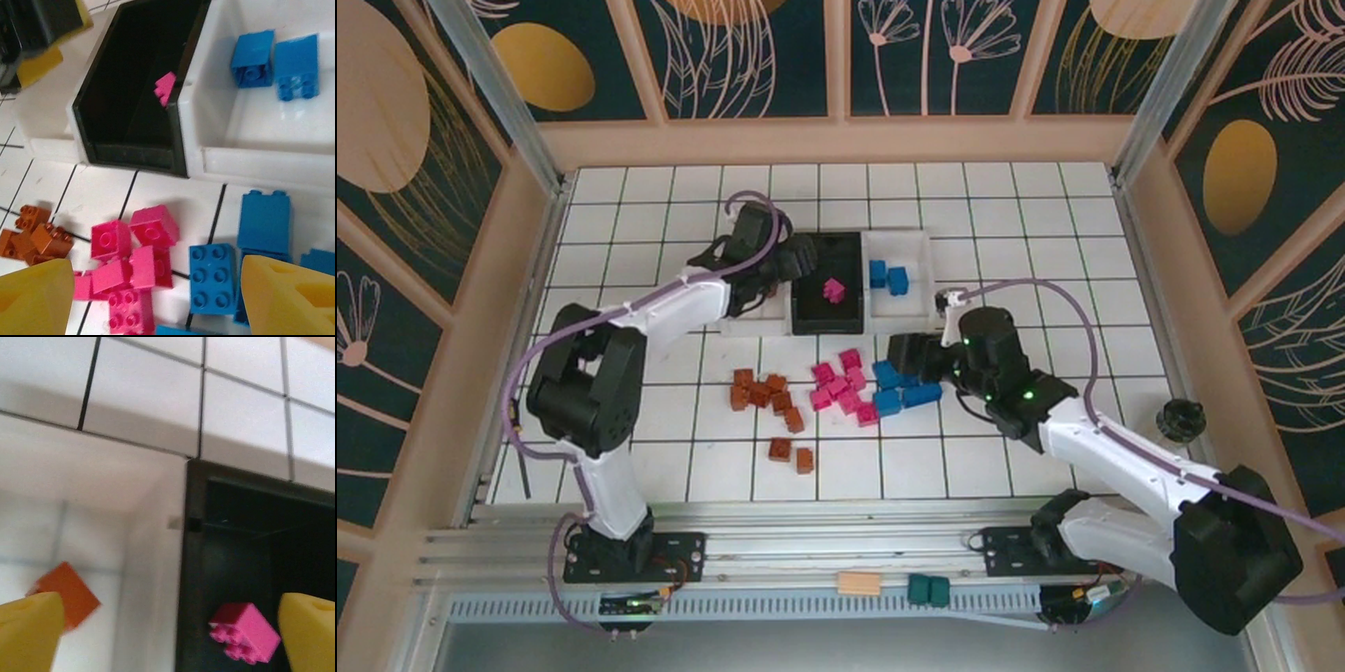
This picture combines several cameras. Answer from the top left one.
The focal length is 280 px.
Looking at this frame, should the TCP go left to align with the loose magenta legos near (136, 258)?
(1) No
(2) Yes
2
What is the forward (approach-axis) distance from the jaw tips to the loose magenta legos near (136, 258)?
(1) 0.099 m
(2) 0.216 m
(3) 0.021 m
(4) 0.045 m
1
